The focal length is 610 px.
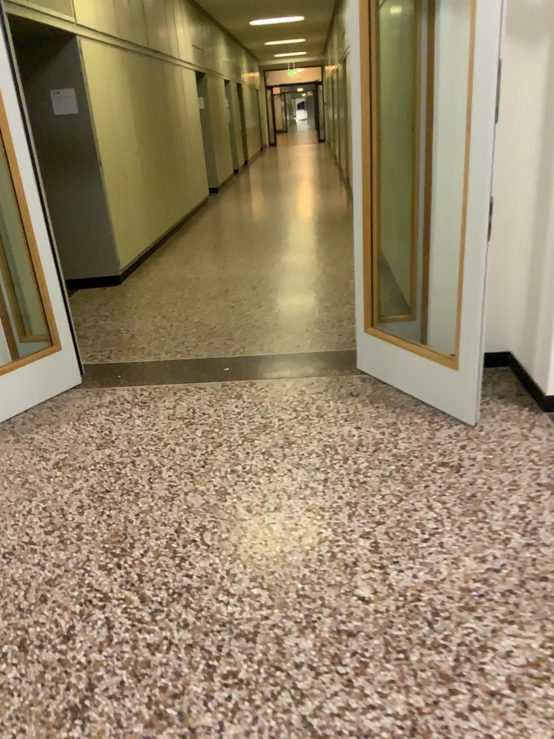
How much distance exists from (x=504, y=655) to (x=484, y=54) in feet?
7.00

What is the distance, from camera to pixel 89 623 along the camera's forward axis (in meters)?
1.97

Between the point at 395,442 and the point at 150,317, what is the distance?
2670 millimetres

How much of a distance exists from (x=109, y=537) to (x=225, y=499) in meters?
0.48

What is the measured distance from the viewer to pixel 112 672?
5.87ft

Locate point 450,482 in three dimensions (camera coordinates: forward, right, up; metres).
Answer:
(2.55, 0.73, -0.50)

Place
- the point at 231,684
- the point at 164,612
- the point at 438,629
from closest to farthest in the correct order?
1. the point at 231,684
2. the point at 438,629
3. the point at 164,612

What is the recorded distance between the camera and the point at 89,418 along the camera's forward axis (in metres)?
3.36

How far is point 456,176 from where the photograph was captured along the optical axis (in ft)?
10.1

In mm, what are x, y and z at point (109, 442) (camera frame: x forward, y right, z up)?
(3096, -844, -407)

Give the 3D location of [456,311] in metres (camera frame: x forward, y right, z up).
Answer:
(2.79, 0.83, 0.23)

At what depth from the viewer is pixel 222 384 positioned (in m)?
3.65

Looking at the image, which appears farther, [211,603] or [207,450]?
[207,450]

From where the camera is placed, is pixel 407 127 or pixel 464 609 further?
pixel 407 127

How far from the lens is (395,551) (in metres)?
2.18

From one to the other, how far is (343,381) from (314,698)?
2.11 metres

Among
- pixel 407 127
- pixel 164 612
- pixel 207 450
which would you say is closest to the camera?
pixel 164 612

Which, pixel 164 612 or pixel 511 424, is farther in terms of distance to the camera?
pixel 511 424

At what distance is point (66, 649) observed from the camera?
6.17ft

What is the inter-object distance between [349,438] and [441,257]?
1197mm

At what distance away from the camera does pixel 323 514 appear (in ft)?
7.96

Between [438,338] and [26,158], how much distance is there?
2497 mm

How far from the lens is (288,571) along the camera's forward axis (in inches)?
84.1
